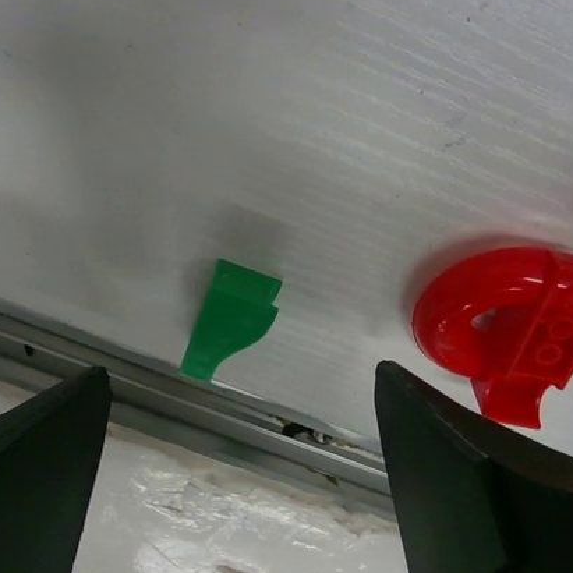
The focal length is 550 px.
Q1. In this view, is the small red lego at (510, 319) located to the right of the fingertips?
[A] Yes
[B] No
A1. [A]

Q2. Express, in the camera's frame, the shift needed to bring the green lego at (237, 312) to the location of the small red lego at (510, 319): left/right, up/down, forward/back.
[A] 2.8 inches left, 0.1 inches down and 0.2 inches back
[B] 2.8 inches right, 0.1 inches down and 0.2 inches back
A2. [B]

